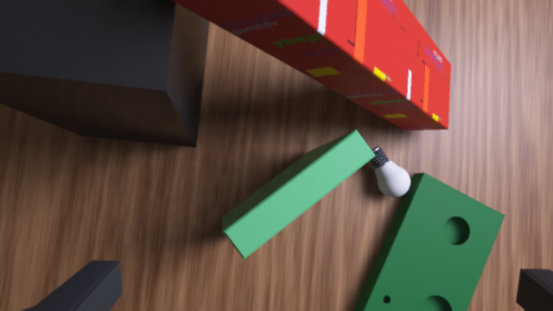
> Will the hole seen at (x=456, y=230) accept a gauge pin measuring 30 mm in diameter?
Nope.
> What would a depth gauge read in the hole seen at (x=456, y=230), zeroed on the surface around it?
Approximately 8 mm.
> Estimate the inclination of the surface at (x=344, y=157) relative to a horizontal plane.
Approximately 0°.
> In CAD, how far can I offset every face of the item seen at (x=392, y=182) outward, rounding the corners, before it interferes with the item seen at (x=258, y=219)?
Approximately 28 mm.
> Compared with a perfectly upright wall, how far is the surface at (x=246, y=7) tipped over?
Approximately 0°.
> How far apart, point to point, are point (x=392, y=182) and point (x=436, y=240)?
Approximately 49 mm.
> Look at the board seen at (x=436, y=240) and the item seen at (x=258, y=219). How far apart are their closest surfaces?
Approximately 60 mm.
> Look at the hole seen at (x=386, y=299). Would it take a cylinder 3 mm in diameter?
Yep.
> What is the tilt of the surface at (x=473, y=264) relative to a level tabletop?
Approximately 0°.
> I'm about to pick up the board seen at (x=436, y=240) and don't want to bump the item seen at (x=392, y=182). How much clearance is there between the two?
Approximately 4 mm.
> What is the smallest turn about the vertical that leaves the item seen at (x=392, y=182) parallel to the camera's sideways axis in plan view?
Approximately 56°.
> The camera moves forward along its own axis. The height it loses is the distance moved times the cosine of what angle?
Approximately 9°.
